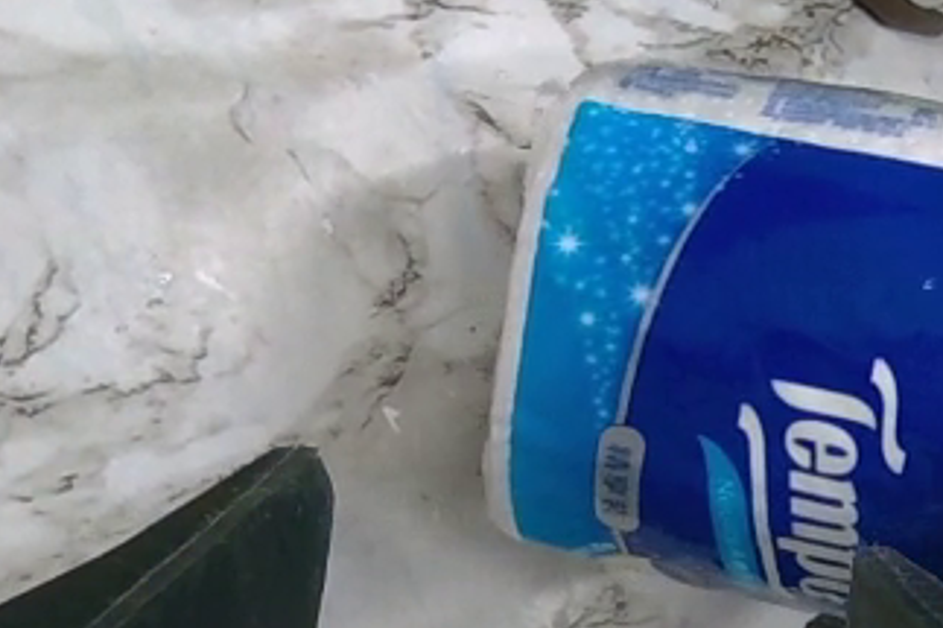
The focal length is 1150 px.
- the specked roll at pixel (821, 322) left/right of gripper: Right.
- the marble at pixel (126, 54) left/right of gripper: Left.
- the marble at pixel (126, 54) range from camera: 0.238 m.
